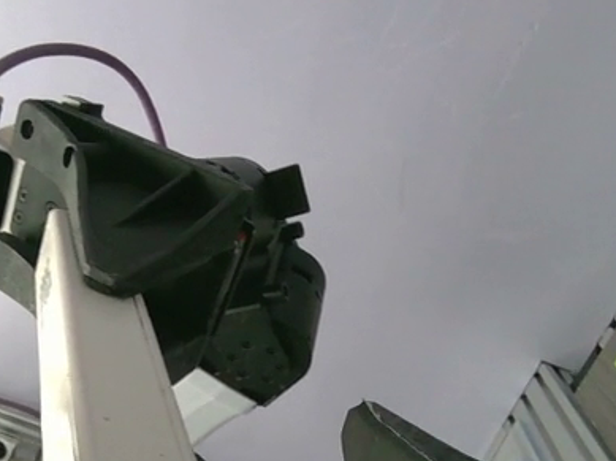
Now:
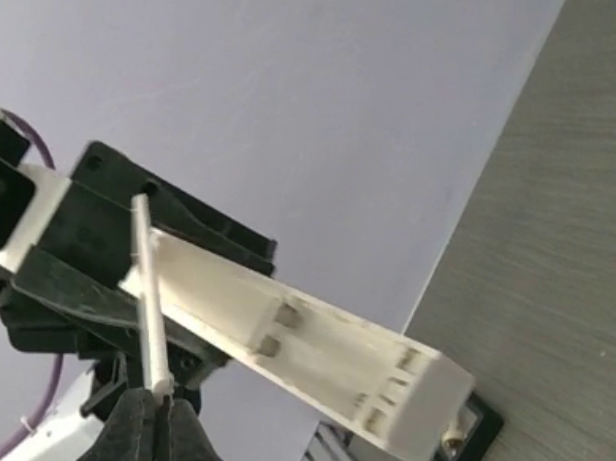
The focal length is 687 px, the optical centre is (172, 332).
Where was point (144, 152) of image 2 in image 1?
[328, 55]
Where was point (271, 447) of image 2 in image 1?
[477, 384]
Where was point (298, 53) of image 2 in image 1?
out of view
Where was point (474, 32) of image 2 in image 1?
out of view
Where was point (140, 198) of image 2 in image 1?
moved
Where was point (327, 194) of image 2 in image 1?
[560, 85]
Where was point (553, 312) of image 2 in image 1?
out of view
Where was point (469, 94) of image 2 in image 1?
out of view
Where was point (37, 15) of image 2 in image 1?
out of view
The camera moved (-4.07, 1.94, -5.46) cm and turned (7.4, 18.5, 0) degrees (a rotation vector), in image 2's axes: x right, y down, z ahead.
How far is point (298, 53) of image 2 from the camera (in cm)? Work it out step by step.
Same point in image 1: out of view, so can't triangulate
Depth by eye ≈ 74.7 cm
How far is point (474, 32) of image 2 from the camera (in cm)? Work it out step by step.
Same point in image 1: out of view, so can't triangulate
Depth by eye ≈ 75.9 cm
